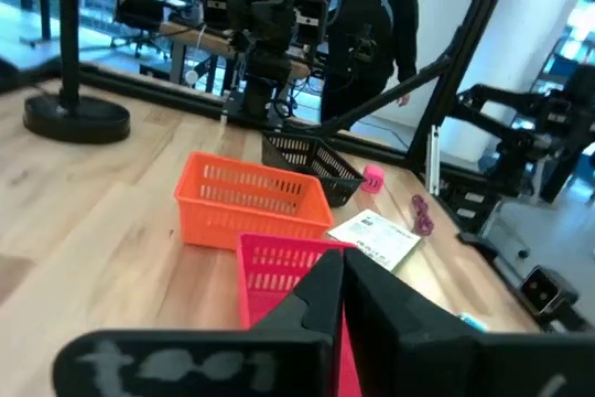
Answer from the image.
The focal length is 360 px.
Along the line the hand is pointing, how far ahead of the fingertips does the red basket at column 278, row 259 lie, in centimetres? 18.5 centimetres
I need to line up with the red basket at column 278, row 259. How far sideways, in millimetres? left 42 millimetres
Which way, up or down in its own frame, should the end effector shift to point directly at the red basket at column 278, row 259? down
